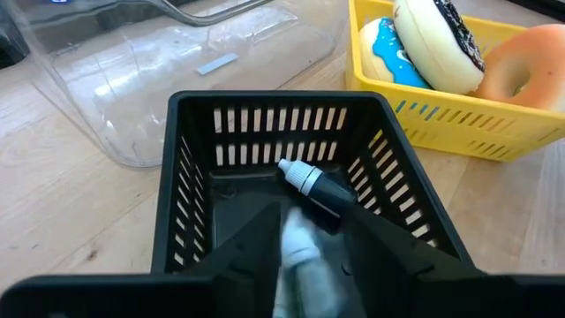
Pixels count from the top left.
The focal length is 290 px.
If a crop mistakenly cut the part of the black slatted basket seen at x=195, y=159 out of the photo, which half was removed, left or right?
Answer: left
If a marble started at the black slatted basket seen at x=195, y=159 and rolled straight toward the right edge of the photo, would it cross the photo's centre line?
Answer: yes
